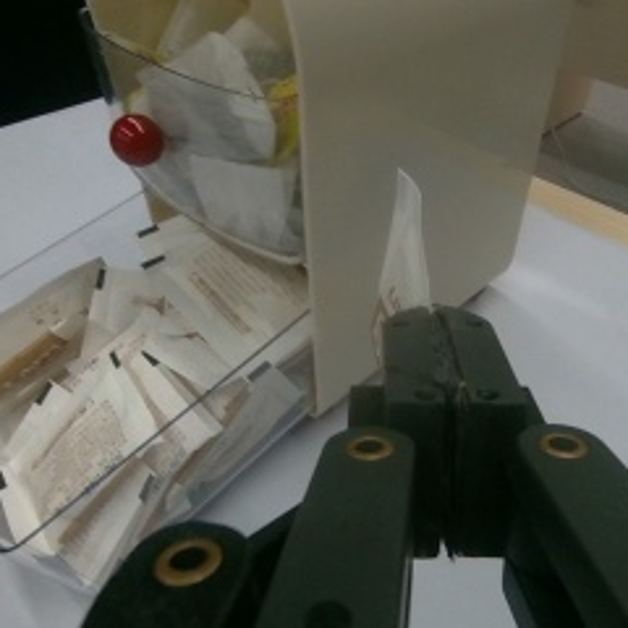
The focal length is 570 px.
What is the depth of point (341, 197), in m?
0.189
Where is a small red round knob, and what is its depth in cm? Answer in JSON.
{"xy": [134, 132], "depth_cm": 18.7}
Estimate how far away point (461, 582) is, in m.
0.222
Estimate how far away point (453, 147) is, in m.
0.224
